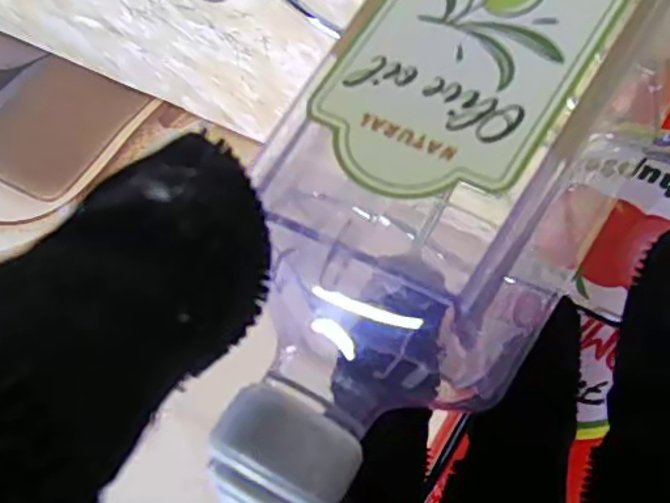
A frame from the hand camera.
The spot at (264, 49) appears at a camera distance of 0.302 metres.
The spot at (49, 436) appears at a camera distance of 0.061 metres.
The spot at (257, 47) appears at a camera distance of 0.305 metres.
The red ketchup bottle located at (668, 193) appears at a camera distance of 0.149 metres.
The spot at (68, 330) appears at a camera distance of 0.066 metres.
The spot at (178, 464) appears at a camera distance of 0.344 metres.
